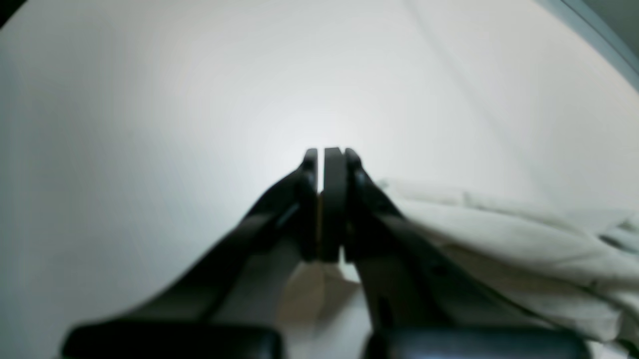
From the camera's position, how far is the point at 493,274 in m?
0.194

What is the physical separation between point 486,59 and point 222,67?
27.9 cm

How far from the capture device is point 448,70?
0.908 ft

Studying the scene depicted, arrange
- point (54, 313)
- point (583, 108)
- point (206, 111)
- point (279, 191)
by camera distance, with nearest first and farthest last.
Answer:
1. point (279, 191)
2. point (54, 313)
3. point (206, 111)
4. point (583, 108)

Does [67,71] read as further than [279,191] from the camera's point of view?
Yes

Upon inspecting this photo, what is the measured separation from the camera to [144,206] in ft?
0.529

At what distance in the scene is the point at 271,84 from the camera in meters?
0.216

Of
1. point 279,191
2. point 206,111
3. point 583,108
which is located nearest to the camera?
point 279,191

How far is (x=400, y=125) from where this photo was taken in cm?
23.3

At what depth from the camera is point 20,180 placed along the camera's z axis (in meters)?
0.150

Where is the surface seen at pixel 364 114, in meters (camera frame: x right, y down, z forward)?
(0.033, -0.057, 0.227)

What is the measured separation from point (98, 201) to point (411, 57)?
0.922 ft

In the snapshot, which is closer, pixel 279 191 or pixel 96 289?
pixel 279 191

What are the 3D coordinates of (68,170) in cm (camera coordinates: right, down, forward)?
(-15.1, -0.7, 15.8)

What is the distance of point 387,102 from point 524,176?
144mm

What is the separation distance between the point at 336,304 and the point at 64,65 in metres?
0.240

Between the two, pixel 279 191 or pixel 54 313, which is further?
pixel 54 313

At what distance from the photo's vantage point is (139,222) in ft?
0.518

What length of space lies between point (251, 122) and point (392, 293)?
16.3 cm

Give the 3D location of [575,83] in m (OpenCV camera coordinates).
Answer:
(0.315, -0.125, 0.335)

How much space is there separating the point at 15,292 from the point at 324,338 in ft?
0.531

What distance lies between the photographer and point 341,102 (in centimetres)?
22.6

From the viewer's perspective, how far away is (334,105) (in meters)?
0.223
